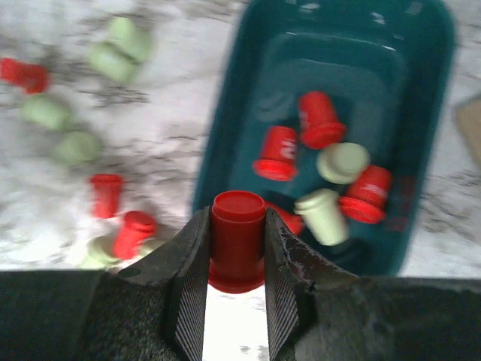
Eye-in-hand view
> Would tapping the pale green coffee capsule at 42,109 from the left move it closer to the middle of the image?
yes
> Seen from the camera, does reaching the pale green coffee capsule at 42,109 from its right put the hand between the red coffee capsule at 276,163 and the pale green coffee capsule at 42,109?
yes
